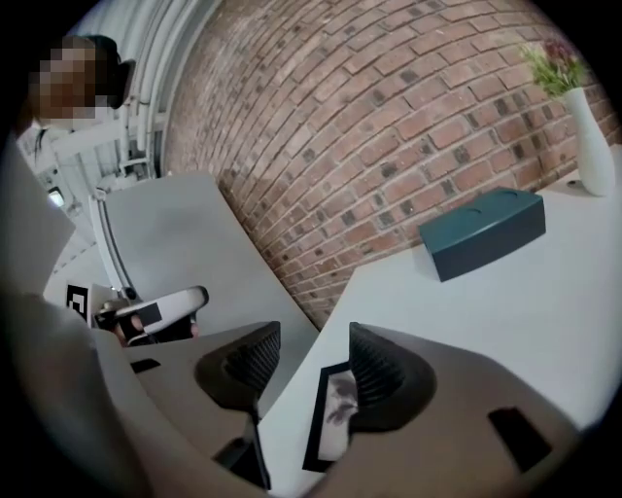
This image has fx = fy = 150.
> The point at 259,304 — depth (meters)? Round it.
about 0.58 meters
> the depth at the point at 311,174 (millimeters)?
about 460 millimeters
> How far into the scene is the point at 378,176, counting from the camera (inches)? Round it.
about 15 inches
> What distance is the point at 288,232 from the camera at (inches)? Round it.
about 25 inches
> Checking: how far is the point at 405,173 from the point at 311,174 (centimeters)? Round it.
about 29 centimeters
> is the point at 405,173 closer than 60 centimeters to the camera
yes
